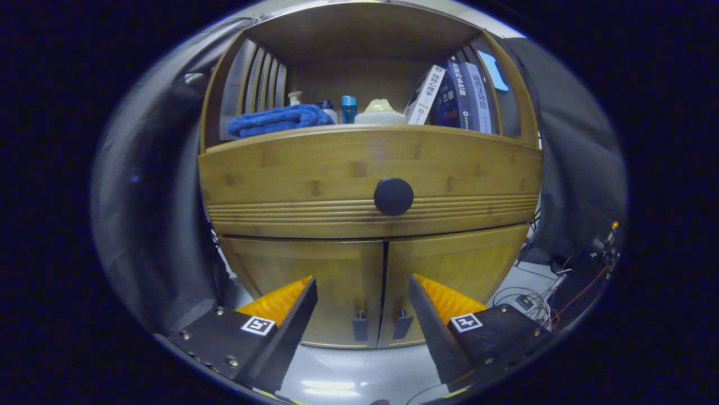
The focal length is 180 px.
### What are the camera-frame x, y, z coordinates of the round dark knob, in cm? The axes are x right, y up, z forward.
(2.9, 2.0, 17.5)

